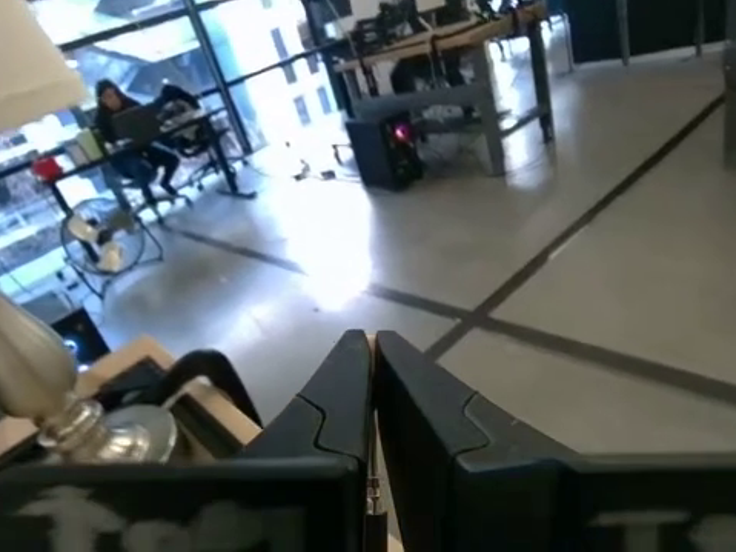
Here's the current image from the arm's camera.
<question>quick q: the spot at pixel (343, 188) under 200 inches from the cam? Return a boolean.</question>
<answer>true</answer>
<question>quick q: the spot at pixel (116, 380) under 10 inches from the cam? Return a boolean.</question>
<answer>false</answer>
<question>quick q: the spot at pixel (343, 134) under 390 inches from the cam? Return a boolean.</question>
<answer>true</answer>
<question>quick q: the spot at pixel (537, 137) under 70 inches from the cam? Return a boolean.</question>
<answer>false</answer>
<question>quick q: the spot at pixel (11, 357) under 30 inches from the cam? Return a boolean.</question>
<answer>true</answer>
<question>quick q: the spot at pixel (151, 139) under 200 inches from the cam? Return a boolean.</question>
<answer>true</answer>
